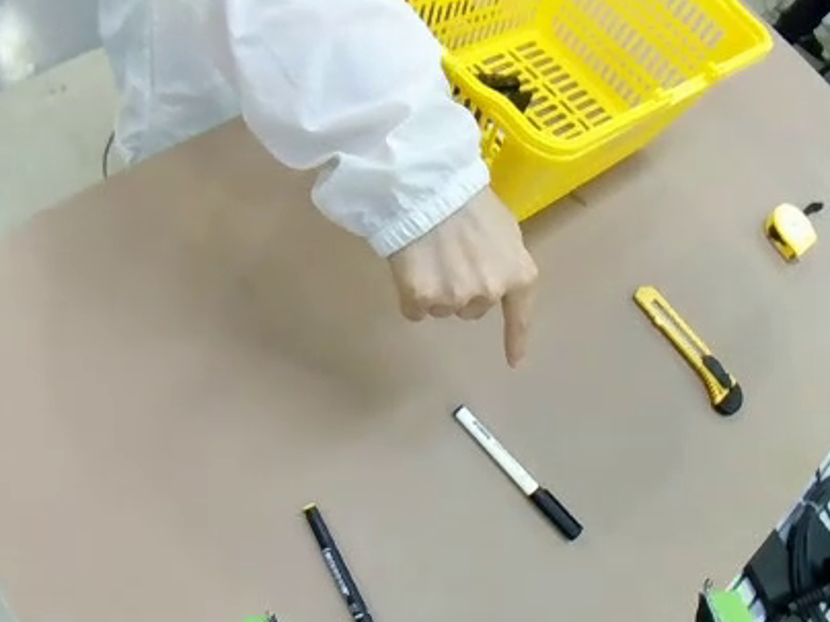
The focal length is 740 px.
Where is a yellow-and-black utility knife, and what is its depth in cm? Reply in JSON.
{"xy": [689, 345], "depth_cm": 66.0}
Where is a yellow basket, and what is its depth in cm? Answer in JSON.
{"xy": [574, 25], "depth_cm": 73.2}
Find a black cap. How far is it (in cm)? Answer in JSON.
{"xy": [555, 514], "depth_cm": 56.4}
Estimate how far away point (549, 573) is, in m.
0.552
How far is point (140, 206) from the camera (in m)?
0.571
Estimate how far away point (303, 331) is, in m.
0.570
